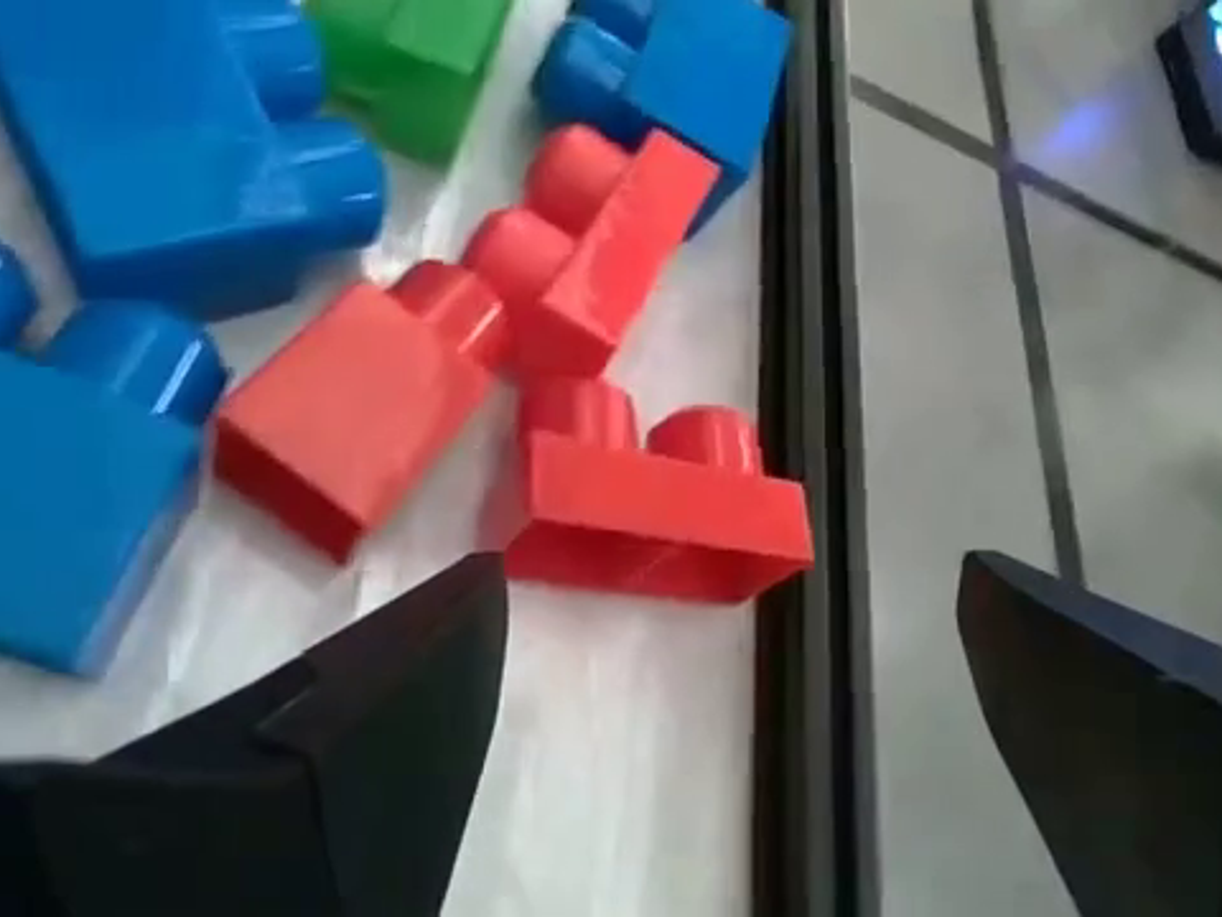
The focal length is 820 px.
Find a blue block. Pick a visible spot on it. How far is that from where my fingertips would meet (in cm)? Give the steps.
Where the fingertips would meet: pixel (724, 594), depth ~ 10.9 cm
Blue block: pixel (207, 187), depth ~ 15.0 cm
Forward = object depth - fingertip depth = 15.0 - 10.9 = 4.1 cm
Right of the fingertips ~ -9.1 cm
Down from the fingertips ~ -6.8 cm
Total distance = sqrt(forward**2 + right**2 + down**2) = sqrt(4.1**2 + (-9.1)**2 + (-6.8)**2) = 12.1 cm
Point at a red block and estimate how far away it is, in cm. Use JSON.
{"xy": [337, 424], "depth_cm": 14.8}
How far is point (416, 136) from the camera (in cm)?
20.1
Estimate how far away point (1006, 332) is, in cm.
175.6
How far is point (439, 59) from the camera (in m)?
0.183
